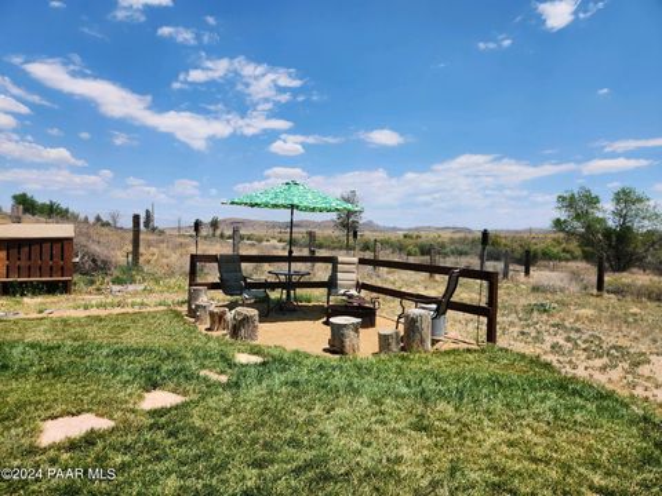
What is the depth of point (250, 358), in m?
5.490
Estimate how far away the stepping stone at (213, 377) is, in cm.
470.1
